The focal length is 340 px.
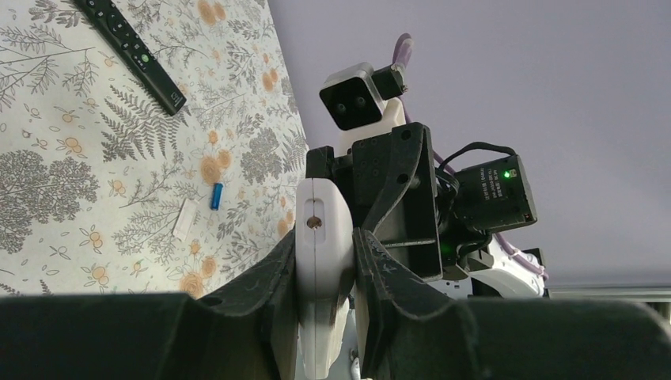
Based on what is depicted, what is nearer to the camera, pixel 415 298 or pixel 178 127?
pixel 415 298

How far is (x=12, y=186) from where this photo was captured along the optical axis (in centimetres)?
28.4

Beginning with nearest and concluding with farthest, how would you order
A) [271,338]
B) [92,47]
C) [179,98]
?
[271,338]
[92,47]
[179,98]

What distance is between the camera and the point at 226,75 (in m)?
0.581

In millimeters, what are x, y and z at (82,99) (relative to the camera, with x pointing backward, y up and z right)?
(-349, 98, -264)

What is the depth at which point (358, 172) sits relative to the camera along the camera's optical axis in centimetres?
25.2

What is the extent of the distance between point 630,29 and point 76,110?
87.3 cm

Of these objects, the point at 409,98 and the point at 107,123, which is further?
the point at 409,98

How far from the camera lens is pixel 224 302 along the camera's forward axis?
72mm

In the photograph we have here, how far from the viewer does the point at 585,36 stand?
64.0 centimetres

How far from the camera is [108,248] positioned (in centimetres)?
35.4

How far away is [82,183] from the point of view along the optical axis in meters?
0.338

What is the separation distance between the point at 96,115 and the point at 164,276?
0.653 ft

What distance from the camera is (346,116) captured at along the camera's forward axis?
0.894 ft

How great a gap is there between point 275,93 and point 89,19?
1.304 ft

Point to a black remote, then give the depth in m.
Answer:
(130, 51), 0.396 m

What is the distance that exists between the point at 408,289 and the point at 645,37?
821mm

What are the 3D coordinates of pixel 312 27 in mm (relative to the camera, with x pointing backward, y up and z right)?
(-777, 381, -57)
